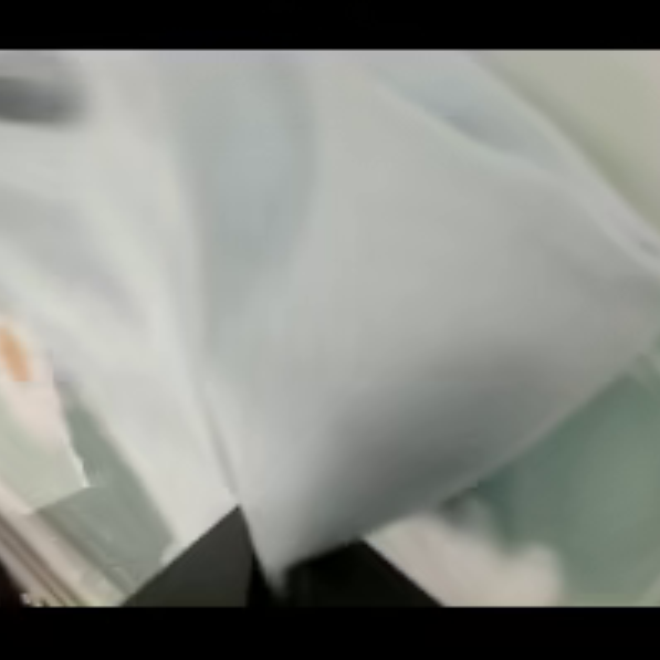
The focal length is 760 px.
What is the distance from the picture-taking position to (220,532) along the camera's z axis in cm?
16.3

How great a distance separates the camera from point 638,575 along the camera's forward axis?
0.589 feet

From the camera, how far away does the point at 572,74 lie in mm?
146

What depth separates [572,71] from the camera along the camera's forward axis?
14.5 cm

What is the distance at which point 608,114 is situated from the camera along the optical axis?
0.479 feet

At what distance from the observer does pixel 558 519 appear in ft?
0.600

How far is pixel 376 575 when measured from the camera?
139mm
